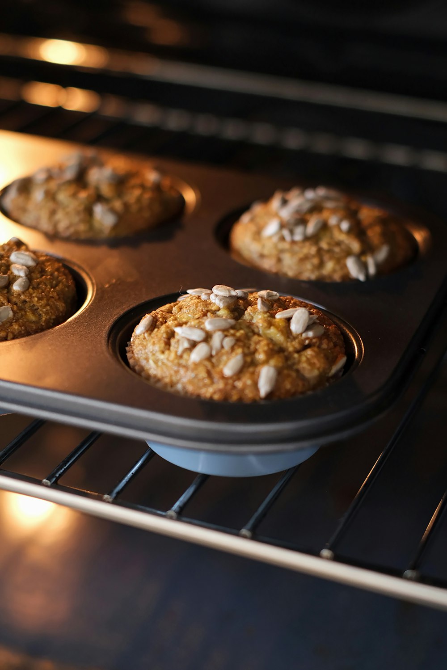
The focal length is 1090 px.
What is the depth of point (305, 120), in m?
0.484
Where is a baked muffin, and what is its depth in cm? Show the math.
Location: (238, 345)
Edges: (129, 343), (342, 349)
Size in pixels = sqrt((342 - 129)**2 + (349 - 343)**2) = 213 px
Real size ~ 6.7 cm
Depth = focal length * real size / size in pixels = 1090 * 6.7 / 213 = 34.3 cm
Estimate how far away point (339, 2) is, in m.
0.426
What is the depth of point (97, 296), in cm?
36.5
